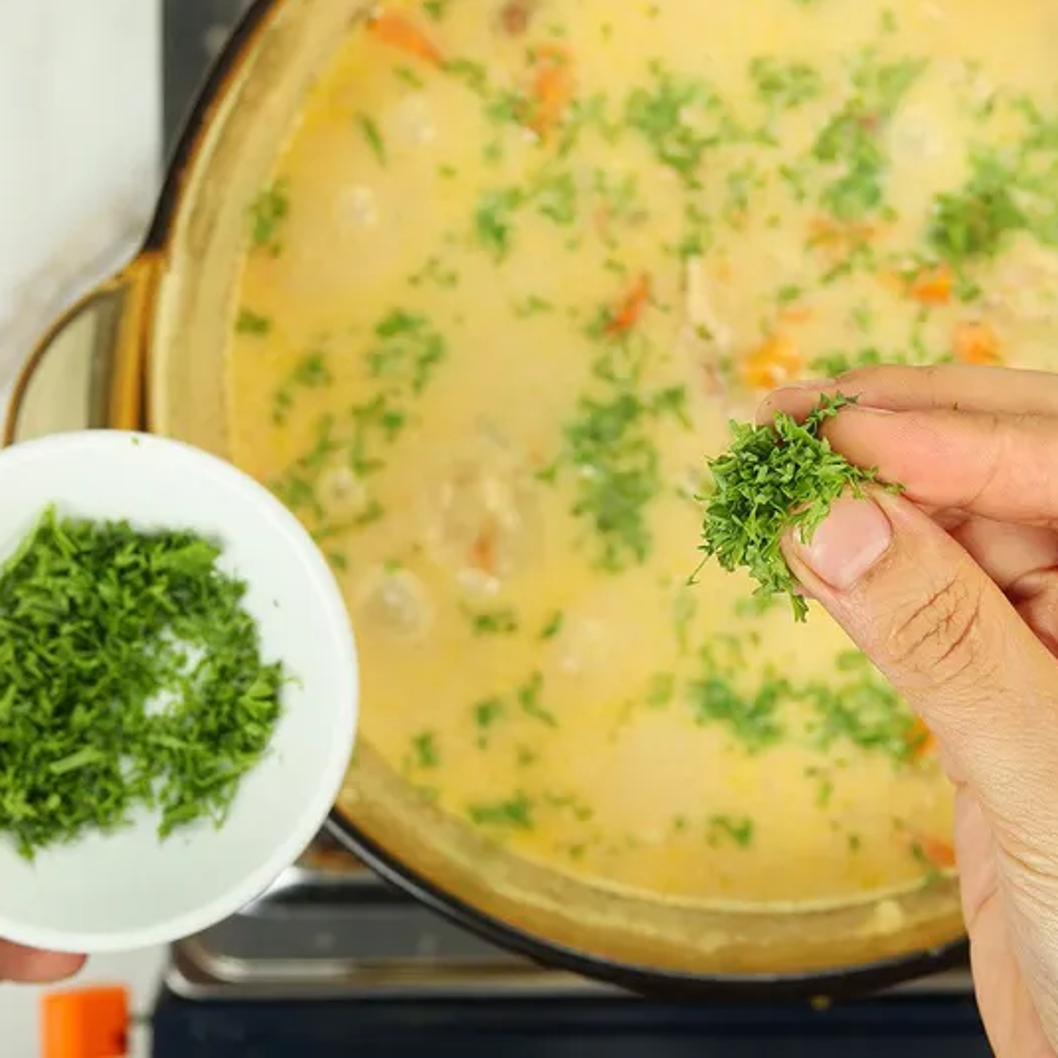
depth at the white ceramic bowl at x=129, y=859: 40.7 centimeters.
depth at the small bowl of herbs at x=107, y=687: 40.8 centimeters.
depth at the surface at x=258, y=788: 40.7 centimeters.
depth at the surface at x=552, y=795: 45.3 centimeters.
